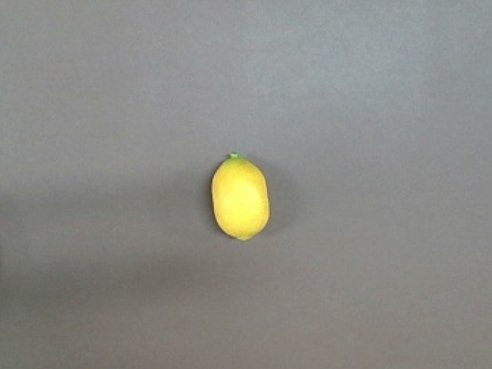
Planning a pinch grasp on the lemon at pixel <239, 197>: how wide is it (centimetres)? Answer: Roughly 5.8 cm
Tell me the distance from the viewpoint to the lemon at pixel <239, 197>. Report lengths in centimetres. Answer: Roughly 55.3 cm
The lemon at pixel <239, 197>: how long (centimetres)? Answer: Roughly 9.4 cm
